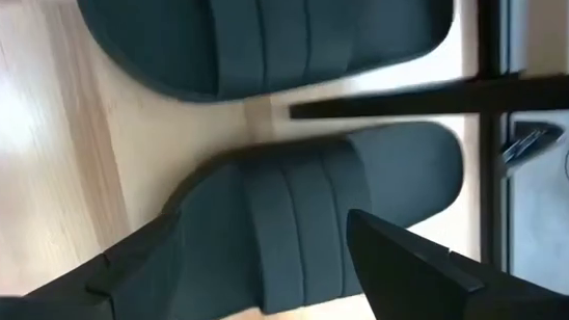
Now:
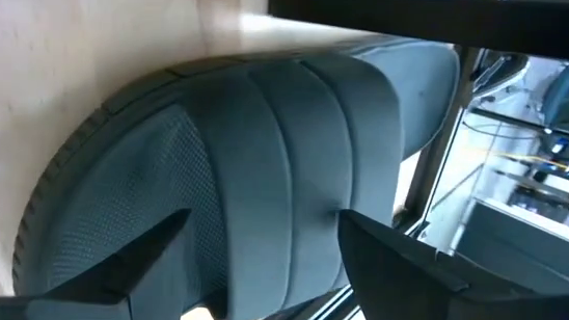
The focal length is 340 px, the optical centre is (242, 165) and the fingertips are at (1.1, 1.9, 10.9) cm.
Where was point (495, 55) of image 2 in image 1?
[527, 128]
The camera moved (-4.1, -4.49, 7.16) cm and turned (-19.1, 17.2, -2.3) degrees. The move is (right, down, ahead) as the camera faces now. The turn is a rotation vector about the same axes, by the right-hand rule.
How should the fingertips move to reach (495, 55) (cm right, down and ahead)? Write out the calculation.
Match in image 1: (527, 128)
Lens distortion: small
Corrected for the turn = (527, 128) rotated by (19.1, -17.2, 2.3) degrees = (402, 31)
Disparity in x = 402 - 495 = -93 px
Pixels from centre = 402 - 242 = 160 px
Depth = (focal length * move right - pixels from centre * move ahead) / disparity = (340 * (-4.1) - 160 * 7.16) / (-93) = (-1394 - 1145.6) / (-93) = -2539.6 / (-93) = 27.3 cm
Right of the camera: about 20.7 cm
Down from the camera: about -8.9 cm
From the fingertips = (right, down, depth) - fingertips = (20.7, -8.9, 27.3) - (1.1, 1.9, 10.9) = (19.6, -10.8, 16.4) cm
If I closed now, would that point be between the fingertips? no
